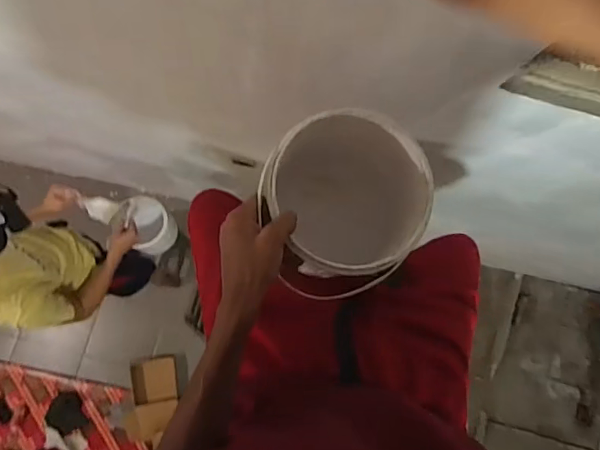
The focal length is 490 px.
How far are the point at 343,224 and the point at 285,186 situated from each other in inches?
3.88

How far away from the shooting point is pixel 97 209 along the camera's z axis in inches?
64.45

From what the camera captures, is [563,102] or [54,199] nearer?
[563,102]

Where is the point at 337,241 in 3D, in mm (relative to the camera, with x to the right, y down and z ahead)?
(51, 22, 656)

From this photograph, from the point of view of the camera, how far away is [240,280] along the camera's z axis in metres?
0.474

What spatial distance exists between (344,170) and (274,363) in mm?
269

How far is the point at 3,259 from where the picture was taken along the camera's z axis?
1.383 m

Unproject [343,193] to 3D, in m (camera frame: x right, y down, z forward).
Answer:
(0.061, -0.043, 0.664)

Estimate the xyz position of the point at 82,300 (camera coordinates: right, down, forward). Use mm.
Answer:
(-662, 232, 1541)

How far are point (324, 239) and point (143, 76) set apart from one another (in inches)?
29.21

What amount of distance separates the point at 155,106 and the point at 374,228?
885 mm

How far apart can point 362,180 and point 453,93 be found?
23.3cm

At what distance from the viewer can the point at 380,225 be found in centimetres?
63.8

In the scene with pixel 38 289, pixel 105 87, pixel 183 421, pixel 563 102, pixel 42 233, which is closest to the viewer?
pixel 183 421

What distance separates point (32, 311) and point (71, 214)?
62.9cm

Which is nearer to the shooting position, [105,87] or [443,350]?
[443,350]

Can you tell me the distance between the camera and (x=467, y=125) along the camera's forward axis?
0.832 m

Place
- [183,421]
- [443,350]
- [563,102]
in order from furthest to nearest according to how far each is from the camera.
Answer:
[563,102] → [443,350] → [183,421]

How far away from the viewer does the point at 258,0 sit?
2.075 ft

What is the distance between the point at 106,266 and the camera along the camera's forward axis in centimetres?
157.1

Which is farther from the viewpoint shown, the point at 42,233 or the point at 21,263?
the point at 42,233

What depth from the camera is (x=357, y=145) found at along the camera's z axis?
65.5 cm

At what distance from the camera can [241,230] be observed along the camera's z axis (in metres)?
0.482
